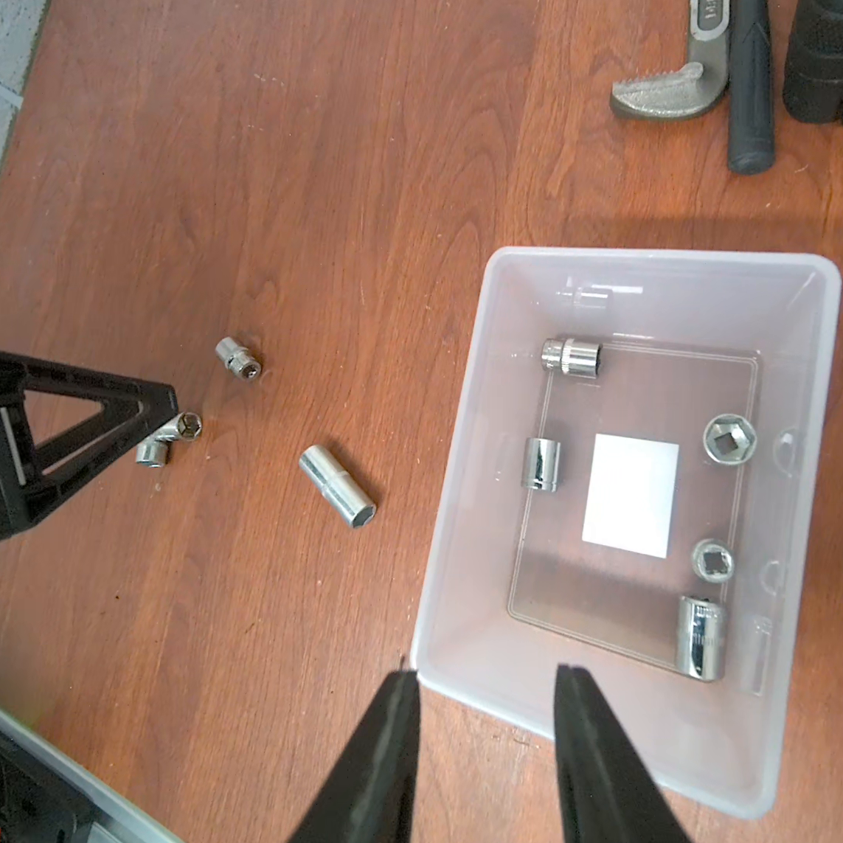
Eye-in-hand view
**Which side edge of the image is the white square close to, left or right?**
right

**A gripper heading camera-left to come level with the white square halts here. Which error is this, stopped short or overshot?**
overshot

